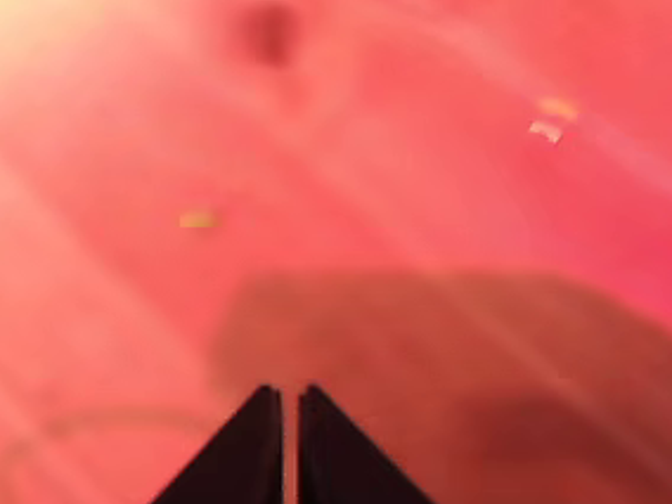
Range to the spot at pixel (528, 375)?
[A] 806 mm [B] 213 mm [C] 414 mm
[B]

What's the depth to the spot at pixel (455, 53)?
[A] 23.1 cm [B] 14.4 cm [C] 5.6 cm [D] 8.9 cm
[A]

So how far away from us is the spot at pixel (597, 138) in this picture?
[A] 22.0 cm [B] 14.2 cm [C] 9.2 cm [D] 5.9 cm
[A]

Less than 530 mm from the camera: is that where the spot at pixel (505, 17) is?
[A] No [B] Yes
[B]

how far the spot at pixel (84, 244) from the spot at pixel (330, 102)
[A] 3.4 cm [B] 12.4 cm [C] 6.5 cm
[C]

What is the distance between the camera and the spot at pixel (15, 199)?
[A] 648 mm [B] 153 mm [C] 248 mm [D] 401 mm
[C]

